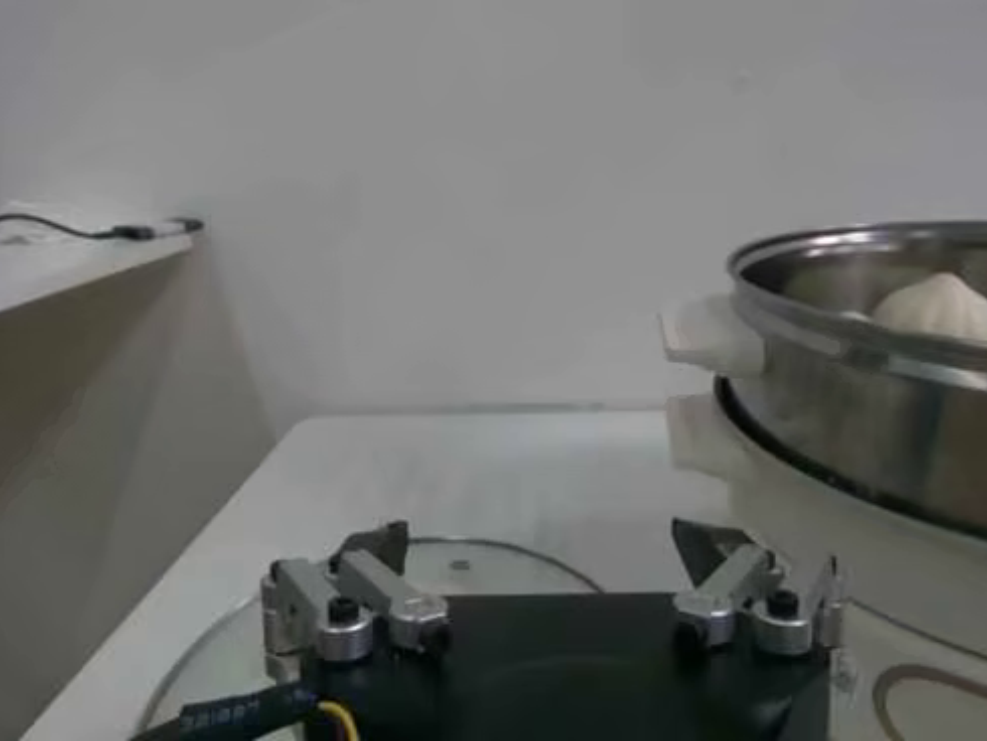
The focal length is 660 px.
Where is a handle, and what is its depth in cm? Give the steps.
Position in the image: (710, 341)
Opposite edges: (661, 335), (758, 335)
Size in pixels = 758 - 661 = 97 px
Physical size ≈ 4.8 cm
Distance = focal length · physical size / size in pixels = 660 · 4.8 / 97 = 32.7 cm
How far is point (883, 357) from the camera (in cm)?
24.7
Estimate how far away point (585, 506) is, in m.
0.55
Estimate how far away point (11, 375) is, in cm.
77.6
